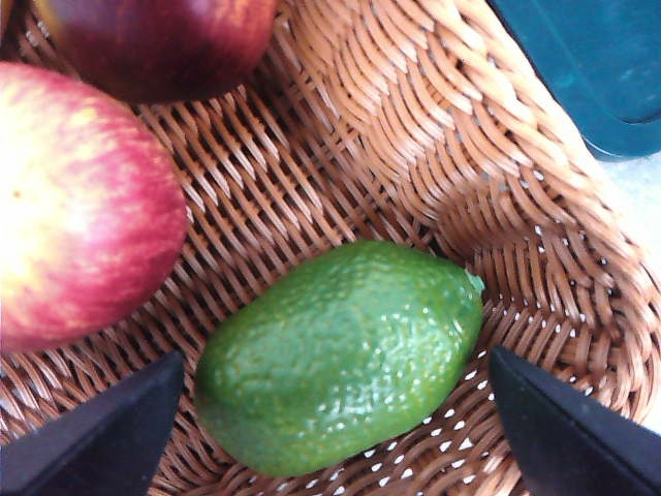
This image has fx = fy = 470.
> Is pulling the red peach at column 84, row 207 to the left in the photo a way to move it away from the avocado at column 341, row 352?
yes
> Suppose the image is a map with north at the top. Is the red peach at column 84, row 207 north of the avocado at column 341, row 352?
yes
> Does moving the red peach at column 84, row 207 rightward, as the camera sees it, eat into the gap between it and the avocado at column 341, row 352?
yes
